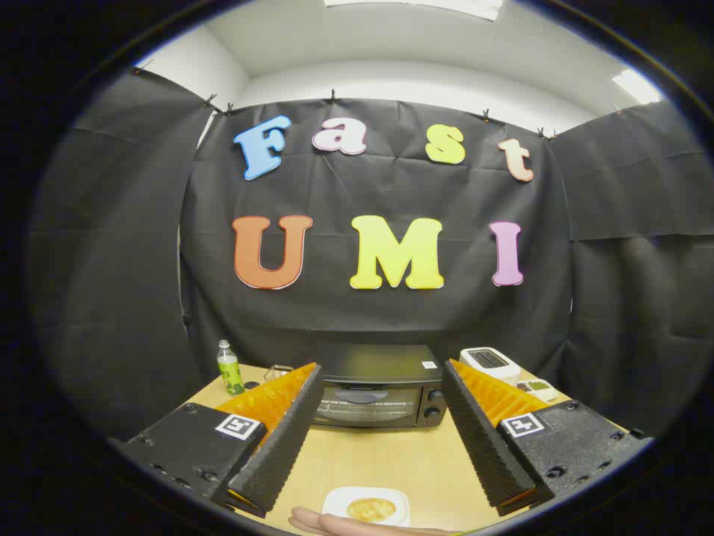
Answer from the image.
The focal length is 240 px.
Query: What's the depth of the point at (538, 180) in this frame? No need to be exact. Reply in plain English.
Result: The point at (538, 180) sits 34 inches from the camera.
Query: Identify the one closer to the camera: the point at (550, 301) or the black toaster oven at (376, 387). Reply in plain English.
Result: Out of the point at (550, 301) and the black toaster oven at (376, 387), closest to the camera is the black toaster oven at (376, 387).
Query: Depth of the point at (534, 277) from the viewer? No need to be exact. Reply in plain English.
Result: From the viewpoint of this photo, the point at (534, 277) is 33 inches away.
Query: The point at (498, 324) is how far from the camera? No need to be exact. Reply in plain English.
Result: The point at (498, 324) sits 33 inches from the camera.
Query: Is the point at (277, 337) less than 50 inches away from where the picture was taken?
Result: yes
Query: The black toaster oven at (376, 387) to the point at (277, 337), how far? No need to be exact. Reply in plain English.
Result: The segment joining the black toaster oven at (376, 387) and the point at (277, 337) has a length of 21 inches.
